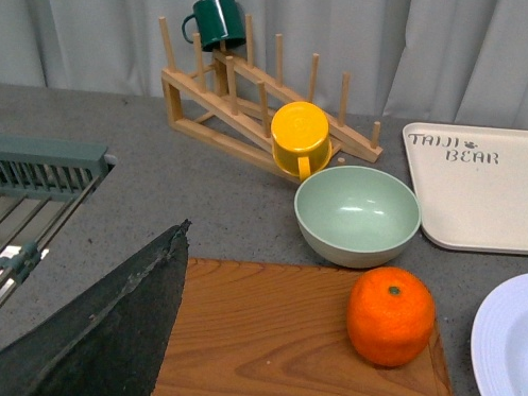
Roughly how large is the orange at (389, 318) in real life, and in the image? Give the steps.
True size ≈ 7.7 cm
Opposite edges: (380, 364), (399, 269)
Size in the image = sqrt((399 - 380)^2 + (364 - 269)^2) = 97 px
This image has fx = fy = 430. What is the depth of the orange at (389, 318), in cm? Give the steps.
Depth = focal length * true size / size in the image = 430 * 7.7 / 97 = 34.1 cm
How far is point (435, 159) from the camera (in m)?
0.65
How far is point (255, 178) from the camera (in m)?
0.59
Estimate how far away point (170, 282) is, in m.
0.09
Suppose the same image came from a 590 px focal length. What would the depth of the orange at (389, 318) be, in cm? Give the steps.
Depth = focal length * true size / size in the image = 590 * 7.7 / 97 = 46.8 cm
